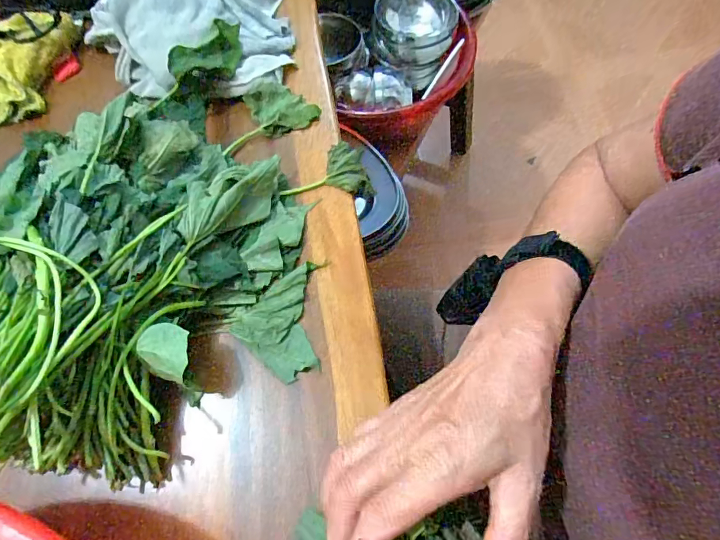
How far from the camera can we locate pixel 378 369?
359 mm

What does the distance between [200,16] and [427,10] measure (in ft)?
1.368

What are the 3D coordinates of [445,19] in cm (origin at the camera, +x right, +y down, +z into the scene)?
(12.9, -39.2, 72.3)

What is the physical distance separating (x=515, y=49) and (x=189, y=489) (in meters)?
1.608

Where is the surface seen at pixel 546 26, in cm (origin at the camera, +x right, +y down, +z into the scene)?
(59.8, -79.4, 154.6)

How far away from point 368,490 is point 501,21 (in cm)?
156.9

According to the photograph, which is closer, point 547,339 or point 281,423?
point 547,339

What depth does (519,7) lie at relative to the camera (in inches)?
57.74

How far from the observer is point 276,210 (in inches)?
15.95

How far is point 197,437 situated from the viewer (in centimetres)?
33.3

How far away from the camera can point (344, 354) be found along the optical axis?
36.0 cm

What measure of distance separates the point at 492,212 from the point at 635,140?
0.945 m

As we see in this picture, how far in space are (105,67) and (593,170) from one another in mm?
545

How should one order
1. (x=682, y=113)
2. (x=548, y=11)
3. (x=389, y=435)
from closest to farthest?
(x=389, y=435), (x=682, y=113), (x=548, y=11)

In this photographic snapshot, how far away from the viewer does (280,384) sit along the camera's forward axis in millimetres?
346

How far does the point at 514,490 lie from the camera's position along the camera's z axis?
23.8cm

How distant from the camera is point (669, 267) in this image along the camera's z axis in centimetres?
23.5

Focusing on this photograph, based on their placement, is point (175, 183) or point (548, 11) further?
point (548, 11)

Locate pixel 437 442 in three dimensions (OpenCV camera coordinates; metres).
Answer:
(0.039, 0.089, 0.237)

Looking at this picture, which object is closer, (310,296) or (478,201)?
(310,296)

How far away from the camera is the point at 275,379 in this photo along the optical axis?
1.140 feet

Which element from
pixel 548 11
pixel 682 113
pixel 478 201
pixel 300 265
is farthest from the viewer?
pixel 548 11

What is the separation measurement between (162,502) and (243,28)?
0.454m
